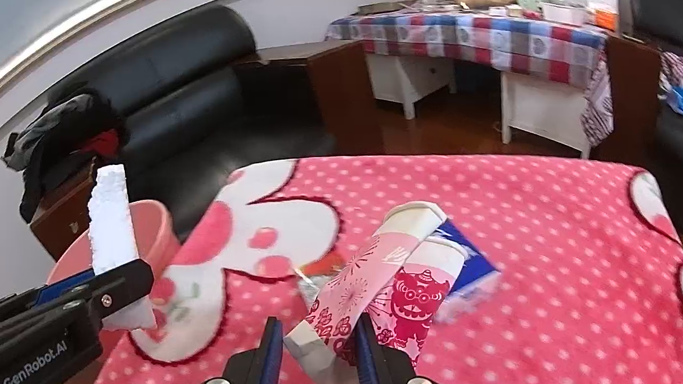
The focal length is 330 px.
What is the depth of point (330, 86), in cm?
76.0
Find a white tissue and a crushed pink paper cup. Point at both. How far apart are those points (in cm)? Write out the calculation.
White tissue: pixel (112, 233), depth: about 15.7 cm
Crushed pink paper cup: pixel (317, 344), depth: about 11.6 cm
Difference in the image plane: about 12.0 cm
Depth difference = 15.7 - 11.6 = 4.1 cm
Straight-line distance = sqrt(difference in the image plane^2 + depth difference^2) = sqrt(12.0^2 + 4.1^2) = 12.7 cm
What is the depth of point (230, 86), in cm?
104.6
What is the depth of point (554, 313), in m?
0.187
